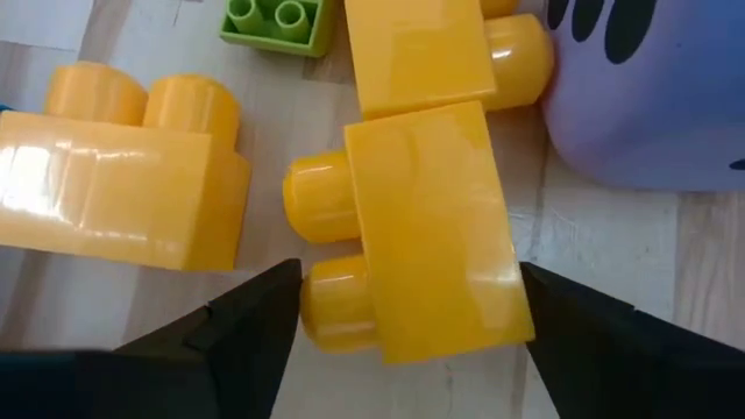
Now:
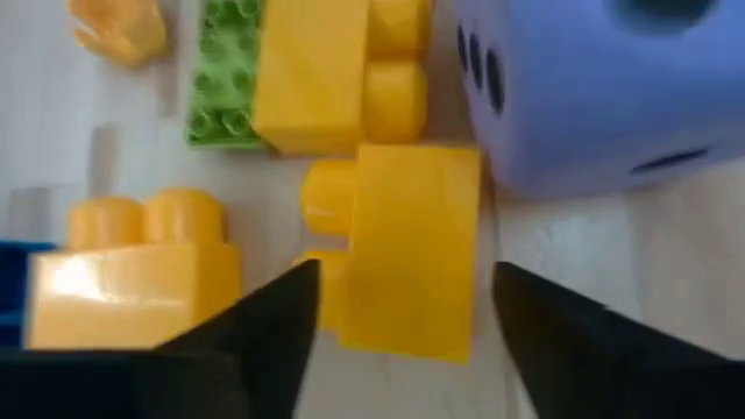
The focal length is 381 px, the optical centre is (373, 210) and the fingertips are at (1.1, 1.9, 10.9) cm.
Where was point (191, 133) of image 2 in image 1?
[227, 14]
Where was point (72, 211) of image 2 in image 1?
[58, 73]
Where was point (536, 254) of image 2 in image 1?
[574, 242]
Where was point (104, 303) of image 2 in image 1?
[77, 186]
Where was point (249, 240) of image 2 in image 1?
[263, 162]
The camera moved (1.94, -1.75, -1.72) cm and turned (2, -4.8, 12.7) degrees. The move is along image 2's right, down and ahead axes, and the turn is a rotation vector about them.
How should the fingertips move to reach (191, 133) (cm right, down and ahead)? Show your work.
In image 1: (227, 14)
Lens distortion: small
Without the rotation = (227, 14) rotated by (-2, 4.8, -12.7) degrees = (228, 68)
Parallax in y = 68 - 133 = -65 px
Pixels from centre = 68 - 210 = -142 px
Depth = (focal length · move down - pixels from centre · move ahead) / parallax = (381 · (-1.75) - (-142) · (-1.72)) / (-65) = (-666.75 - 244.24) / (-65) = -910.99 / (-65) = 14.0 cm
Right of the camera = (x - centre x) · depth / focal length = (191 - 373) · 14.0 / 381 = -6.7 cm
Down from the camera = (y - centre y) · depth / focal length = (133 - 210) · 14.0 / 381 = -2.8 cm
Offset = (right, down, depth) - fingertips = (-6.7, -2.8, 14.0) - (1.1, 1.9, 10.9) = (-7.8, -4.7, 3.1) cm
Would closing now pinch that exact spot? no
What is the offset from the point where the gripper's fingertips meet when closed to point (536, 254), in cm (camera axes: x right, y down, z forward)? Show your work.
In image 1: (574, 242)
Lens distortion: small
Without the rotation = (574, 242) rotated by (-2, 4.8, -12.7) degrees = (621, 206)
Parallax in x = 621 - 536 = 85 px
Pixels from centre = 621 - 373 = 248 px
Depth = (focal length · move right - pixels from centre · move ahead) / parallax = (381 · 1.94 - 248 · (-1.72)) / 85 = (739.14 - (-426.56)) / 85 = 1165.7 / 85 = 13.7 cm
Right of the camera = (x - centre x) · depth / focal length = (536 - 373) · 13.7 / 381 = 5.9 cm
Down from the camera = (y - centre y) · depth / focal length = (254 - 210) · 13.7 / 381 = 1.6 cm
Offset = (right, down, depth) - fingertips = (5.9, 1.6, 13.7) - (1.1, 1.9, 10.9) = (4.8, -0.3, 2.8) cm
Would closing now pinch that exact spot? no
